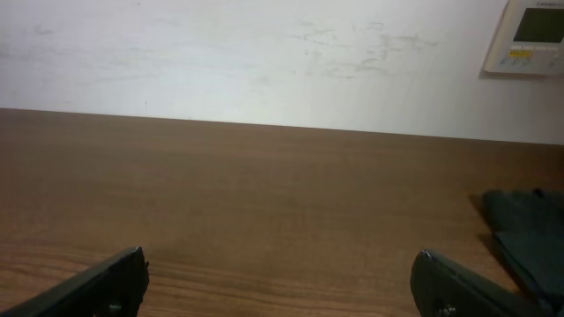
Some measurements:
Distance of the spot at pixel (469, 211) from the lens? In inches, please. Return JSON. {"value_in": 15.6}
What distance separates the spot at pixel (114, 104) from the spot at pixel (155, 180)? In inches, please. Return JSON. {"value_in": 12.5}
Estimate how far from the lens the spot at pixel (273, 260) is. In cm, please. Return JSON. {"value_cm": 31.0}
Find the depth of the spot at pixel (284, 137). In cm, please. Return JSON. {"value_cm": 58.2}
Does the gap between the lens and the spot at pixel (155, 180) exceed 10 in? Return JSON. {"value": true}
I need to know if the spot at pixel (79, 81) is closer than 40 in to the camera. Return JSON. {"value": true}
